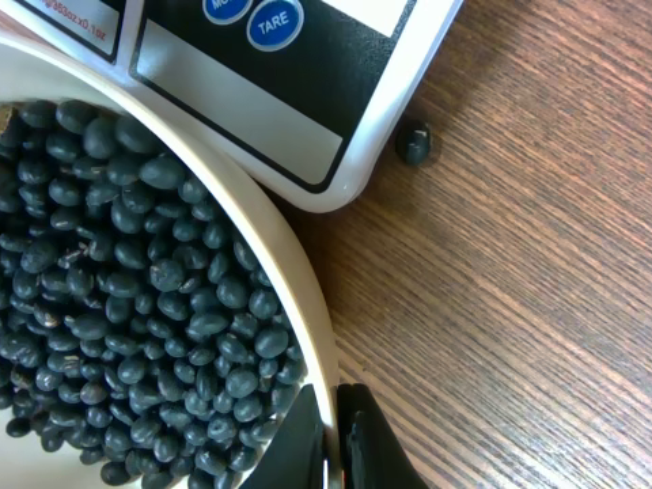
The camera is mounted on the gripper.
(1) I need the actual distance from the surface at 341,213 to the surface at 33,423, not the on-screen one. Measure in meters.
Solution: 0.133
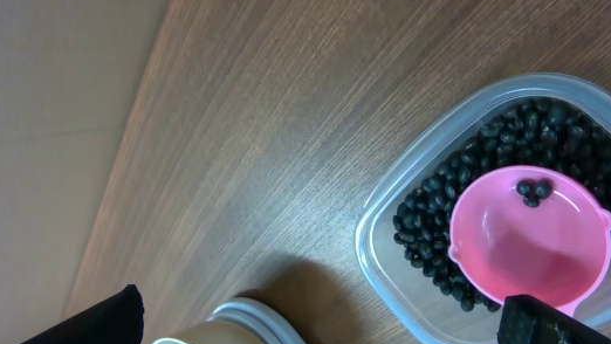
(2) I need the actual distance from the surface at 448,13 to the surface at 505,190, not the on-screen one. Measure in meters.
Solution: 0.120
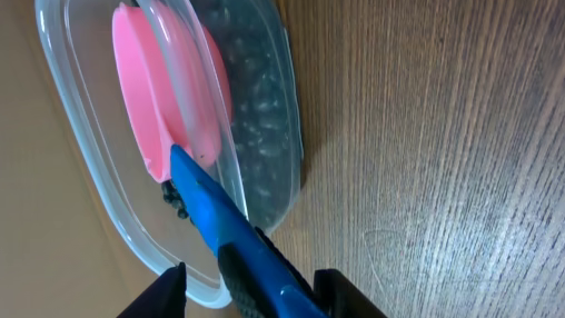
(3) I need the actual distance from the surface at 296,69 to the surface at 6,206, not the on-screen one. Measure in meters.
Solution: 0.434
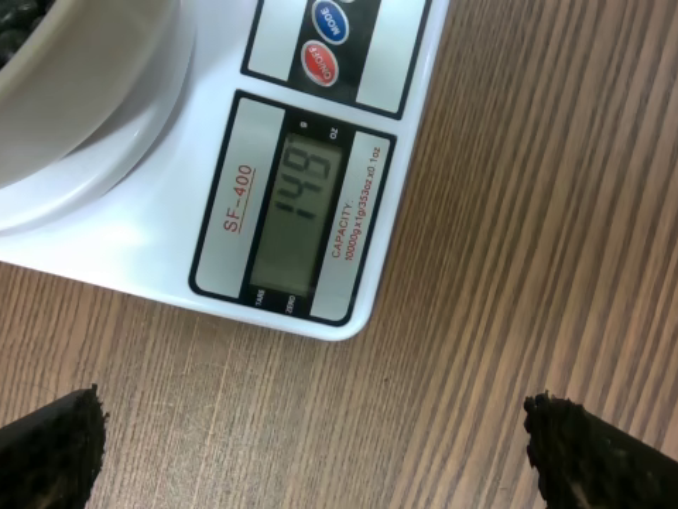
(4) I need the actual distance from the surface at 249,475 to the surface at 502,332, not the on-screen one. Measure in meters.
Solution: 0.111
